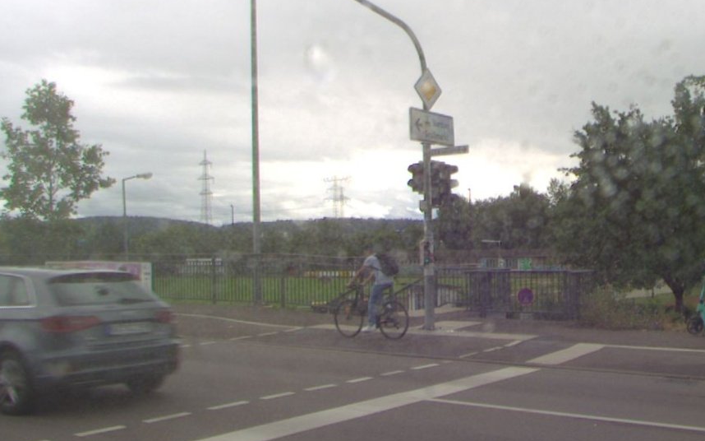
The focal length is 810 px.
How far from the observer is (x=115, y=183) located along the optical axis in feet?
95.7

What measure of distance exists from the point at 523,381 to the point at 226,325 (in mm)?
8952

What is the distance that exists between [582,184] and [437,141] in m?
25.9

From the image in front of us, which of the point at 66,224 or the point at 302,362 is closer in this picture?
the point at 302,362

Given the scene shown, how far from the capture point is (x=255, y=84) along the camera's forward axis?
21.2 m

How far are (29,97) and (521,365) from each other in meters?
22.1

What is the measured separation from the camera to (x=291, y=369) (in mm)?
11321

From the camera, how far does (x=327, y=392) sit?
9.29 m

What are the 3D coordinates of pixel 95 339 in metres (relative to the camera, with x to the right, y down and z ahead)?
(-2.38, 1.08, 7.99)

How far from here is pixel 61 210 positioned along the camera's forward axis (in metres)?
28.0

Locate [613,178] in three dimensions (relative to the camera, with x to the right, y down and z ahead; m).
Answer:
(13.57, -2.10, 40.59)

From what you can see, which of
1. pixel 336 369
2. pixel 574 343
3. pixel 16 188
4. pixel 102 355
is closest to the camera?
pixel 102 355

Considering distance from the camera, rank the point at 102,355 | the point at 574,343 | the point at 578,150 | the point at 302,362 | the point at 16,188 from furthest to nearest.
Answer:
the point at 578,150
the point at 16,188
the point at 574,343
the point at 302,362
the point at 102,355

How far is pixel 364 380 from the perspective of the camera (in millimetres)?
10154

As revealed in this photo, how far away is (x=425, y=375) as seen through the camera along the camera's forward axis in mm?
10452

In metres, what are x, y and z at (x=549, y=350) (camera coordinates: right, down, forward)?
(3.14, 1.98, 12.50)

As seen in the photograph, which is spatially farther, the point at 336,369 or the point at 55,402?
the point at 336,369

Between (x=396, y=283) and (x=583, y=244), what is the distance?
32.1 metres

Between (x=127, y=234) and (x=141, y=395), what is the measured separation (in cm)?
2441

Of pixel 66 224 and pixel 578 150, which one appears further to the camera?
pixel 578 150

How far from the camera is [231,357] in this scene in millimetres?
12746

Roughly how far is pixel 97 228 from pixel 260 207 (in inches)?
359

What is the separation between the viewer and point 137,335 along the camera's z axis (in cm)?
828
